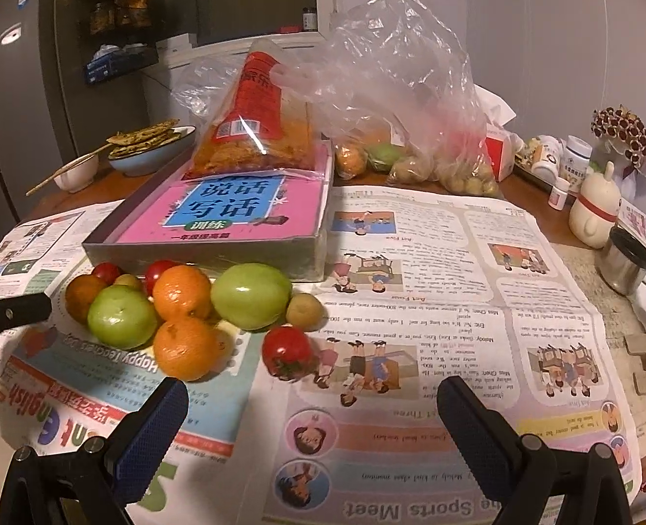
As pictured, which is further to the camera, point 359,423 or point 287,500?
point 359,423

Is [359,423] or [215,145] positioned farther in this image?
[215,145]

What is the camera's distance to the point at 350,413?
0.143 metres

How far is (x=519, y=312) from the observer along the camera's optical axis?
0.192 metres

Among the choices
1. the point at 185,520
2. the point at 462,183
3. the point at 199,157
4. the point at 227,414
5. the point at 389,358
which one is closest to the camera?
the point at 185,520

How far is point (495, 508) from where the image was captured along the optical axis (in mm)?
91

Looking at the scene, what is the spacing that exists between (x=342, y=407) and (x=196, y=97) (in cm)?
57.1

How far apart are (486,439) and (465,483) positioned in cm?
7.7

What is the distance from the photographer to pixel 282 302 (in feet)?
0.579

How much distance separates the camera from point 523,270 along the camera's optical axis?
0.770ft

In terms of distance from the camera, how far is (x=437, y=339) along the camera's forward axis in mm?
180

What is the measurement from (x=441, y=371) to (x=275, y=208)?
0.217 meters

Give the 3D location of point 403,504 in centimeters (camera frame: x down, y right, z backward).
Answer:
(11.1, 3.9, -10.2)

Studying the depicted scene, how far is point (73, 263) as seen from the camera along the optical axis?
0.824 feet

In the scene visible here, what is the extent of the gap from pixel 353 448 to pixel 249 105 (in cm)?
39.3

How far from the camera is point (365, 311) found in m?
0.198

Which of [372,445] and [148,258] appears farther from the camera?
[148,258]

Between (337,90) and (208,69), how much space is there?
0.342 meters

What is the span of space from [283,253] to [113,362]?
0.478 feet

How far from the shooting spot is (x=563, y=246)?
0.272m

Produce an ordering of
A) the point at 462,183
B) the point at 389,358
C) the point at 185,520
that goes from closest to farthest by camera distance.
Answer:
1. the point at 185,520
2. the point at 389,358
3. the point at 462,183

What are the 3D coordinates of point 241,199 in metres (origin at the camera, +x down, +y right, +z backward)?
(-0.070, -0.089, -0.317)

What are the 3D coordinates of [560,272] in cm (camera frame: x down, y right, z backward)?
(0.3, 24.1, -23.3)
